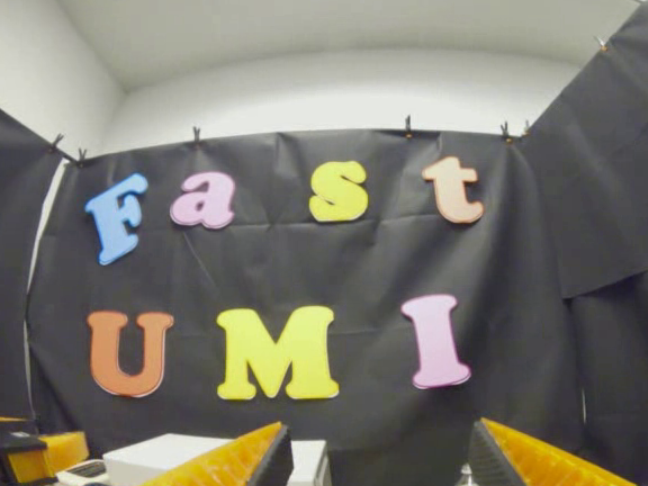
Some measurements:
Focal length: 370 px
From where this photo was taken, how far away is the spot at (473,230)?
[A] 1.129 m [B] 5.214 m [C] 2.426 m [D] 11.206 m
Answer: [A]
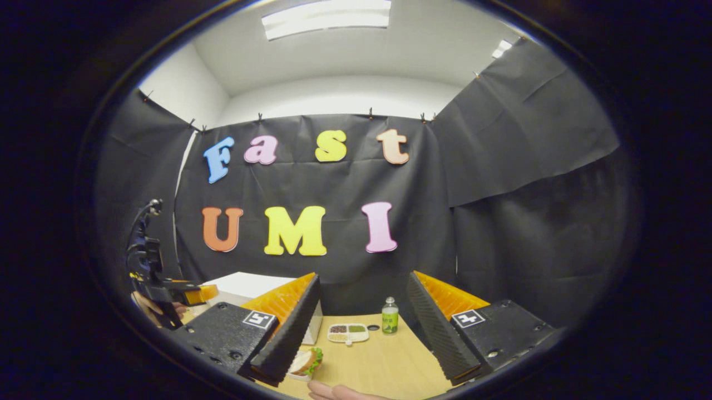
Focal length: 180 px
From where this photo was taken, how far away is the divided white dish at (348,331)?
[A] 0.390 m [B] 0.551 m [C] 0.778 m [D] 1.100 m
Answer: [B]
